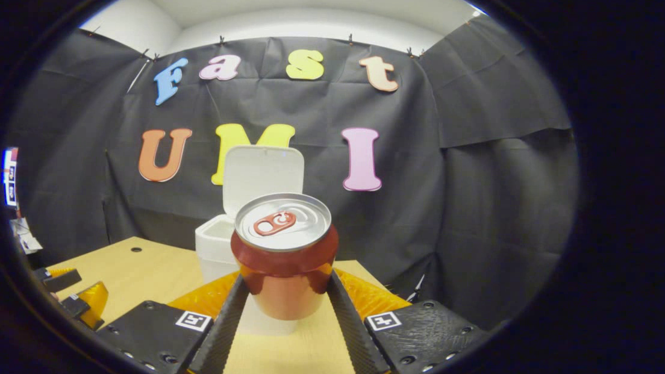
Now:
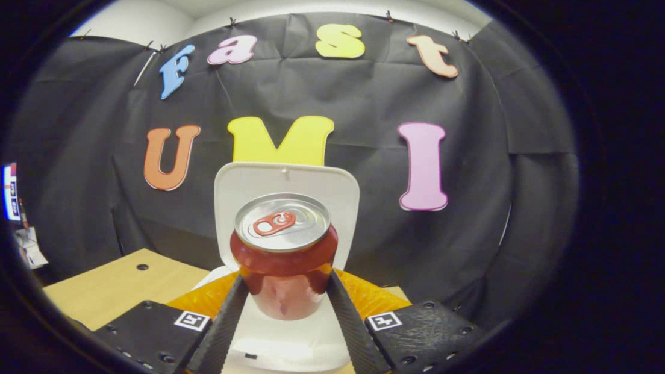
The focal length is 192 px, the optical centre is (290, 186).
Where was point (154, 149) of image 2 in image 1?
[149, 147]
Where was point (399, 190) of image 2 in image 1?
[342, 176]
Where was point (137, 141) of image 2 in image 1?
[132, 140]
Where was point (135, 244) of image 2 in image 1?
[122, 230]
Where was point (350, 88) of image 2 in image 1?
[308, 103]
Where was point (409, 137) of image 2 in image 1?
[350, 138]
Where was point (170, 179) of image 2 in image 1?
[164, 172]
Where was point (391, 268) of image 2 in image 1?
[345, 239]
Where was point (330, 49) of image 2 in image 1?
[297, 72]
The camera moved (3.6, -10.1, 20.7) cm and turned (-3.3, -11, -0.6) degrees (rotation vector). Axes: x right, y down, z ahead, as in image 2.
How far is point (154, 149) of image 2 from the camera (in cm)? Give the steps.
Same point in image 1: (149, 147)
Lens distortion: too large to triangulate
Depth ≈ 67.7 cm
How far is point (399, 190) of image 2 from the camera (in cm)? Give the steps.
Same point in image 1: (342, 176)
Lens distortion: too large to triangulate
Depth ≈ 51.8 cm
